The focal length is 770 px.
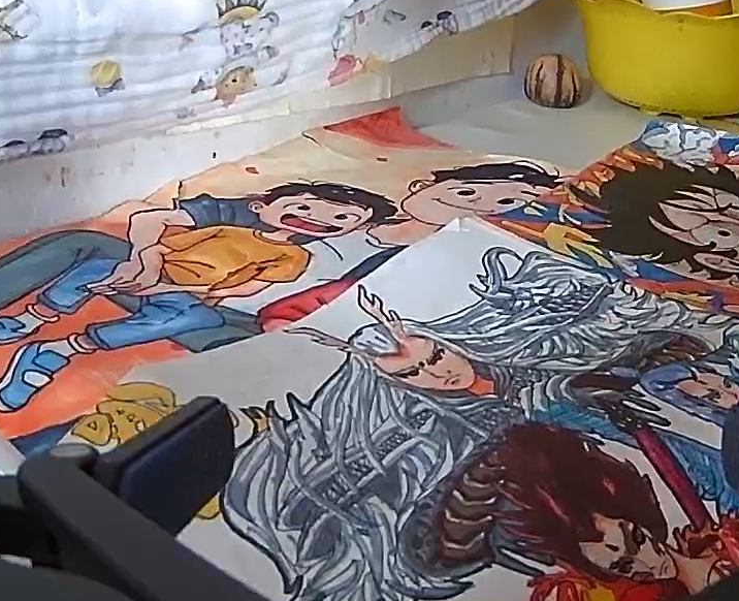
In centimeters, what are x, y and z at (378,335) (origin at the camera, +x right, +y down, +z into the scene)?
(0.3, 1.4, 30.3)

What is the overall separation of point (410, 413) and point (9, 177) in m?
0.24

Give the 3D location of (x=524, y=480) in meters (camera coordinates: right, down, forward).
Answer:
(0.043, 0.052, 0.213)

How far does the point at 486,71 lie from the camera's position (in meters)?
0.62

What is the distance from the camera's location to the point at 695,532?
0.19 m

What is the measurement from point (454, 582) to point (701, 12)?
1.818 ft

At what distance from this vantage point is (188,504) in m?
0.12

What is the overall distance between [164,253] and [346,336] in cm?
11.8

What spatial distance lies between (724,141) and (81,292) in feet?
1.47

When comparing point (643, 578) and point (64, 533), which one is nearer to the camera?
point (64, 533)

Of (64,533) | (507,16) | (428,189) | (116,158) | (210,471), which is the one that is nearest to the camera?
(64,533)

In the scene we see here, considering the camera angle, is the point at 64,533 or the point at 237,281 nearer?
the point at 64,533

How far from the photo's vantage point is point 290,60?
1.368 ft

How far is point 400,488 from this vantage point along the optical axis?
216mm

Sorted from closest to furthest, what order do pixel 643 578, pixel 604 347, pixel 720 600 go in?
1. pixel 720 600
2. pixel 643 578
3. pixel 604 347

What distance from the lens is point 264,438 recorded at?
0.23m

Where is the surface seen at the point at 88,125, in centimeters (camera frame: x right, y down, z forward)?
(-13.4, -7.8, 33.6)

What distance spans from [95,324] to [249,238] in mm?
110

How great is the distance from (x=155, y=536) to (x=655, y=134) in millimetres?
546

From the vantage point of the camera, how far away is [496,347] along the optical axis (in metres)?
0.29

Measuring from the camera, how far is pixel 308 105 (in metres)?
0.46

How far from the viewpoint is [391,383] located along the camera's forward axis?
0.27m

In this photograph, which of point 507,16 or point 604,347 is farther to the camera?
point 507,16
